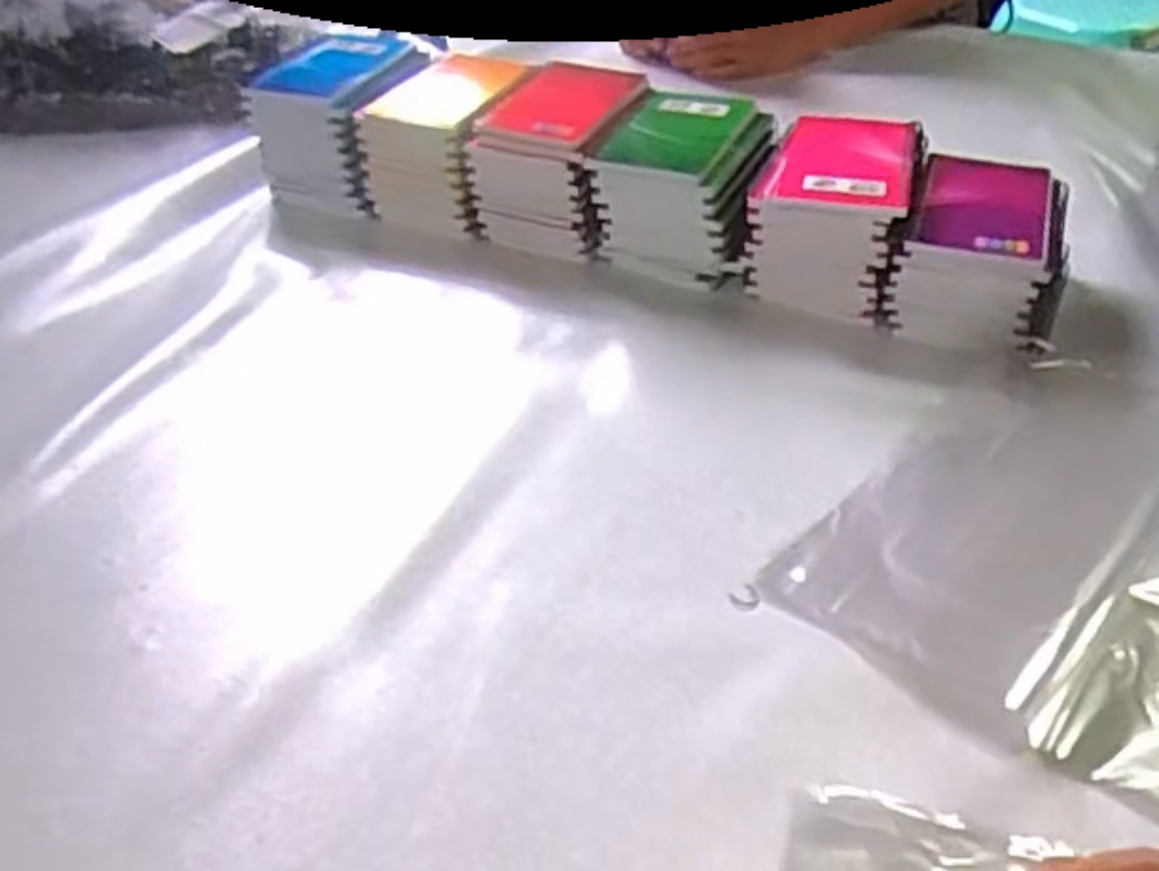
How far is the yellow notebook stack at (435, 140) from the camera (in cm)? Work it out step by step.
Opposite edges: (453, 53), (453, 238)
True span ≈ 14.4 cm
Apparent span = 238 - 53 = 185 px
Focal length ≈ 1100 px
Distance from the camera = focal length · true span / apparent span = 1100 · 14.4 / 185 = 85.6 cm
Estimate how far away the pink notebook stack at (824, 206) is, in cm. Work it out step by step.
Opposite edges: (835, 115), (835, 320)
True span ≈ 13.8 cm
Apparent span = 320 - 115 = 205 px
Distance from the camera = focal length · true span / apparent span = 1100 · 13.8 / 205 = 74.0 cm
